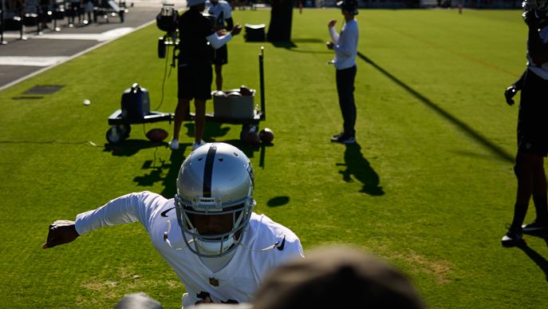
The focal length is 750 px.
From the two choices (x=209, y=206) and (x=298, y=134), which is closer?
(x=209, y=206)

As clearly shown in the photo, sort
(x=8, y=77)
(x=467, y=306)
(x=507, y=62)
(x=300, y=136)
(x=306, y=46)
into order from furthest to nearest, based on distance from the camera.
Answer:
(x=306, y=46)
(x=507, y=62)
(x=8, y=77)
(x=300, y=136)
(x=467, y=306)

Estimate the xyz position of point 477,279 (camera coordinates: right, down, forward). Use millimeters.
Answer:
(1598, 986, 6115)

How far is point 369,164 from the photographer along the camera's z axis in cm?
969

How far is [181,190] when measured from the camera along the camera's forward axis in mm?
3098

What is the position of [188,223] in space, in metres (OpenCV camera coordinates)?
(-0.36, 0.29, 3.18)

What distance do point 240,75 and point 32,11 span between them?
2799 cm

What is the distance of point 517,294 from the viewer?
5868 mm

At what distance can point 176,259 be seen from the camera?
3.47m

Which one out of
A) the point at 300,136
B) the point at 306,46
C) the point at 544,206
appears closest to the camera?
the point at 544,206

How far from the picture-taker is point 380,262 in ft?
3.92

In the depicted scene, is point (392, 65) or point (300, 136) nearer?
point (300, 136)

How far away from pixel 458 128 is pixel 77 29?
2409 cm

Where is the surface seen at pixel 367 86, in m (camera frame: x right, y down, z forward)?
(1.96, -1.44, 16.08)

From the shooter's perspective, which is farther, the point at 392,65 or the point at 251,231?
the point at 392,65

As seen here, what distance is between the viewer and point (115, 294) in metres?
5.56

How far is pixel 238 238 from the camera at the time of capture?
3.27 meters

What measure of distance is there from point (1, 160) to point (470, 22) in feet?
101

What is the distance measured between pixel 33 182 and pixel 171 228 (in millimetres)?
5612

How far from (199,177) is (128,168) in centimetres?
637

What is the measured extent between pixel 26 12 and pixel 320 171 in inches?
1302

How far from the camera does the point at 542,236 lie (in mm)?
7195

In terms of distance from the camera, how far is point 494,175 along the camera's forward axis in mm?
9342
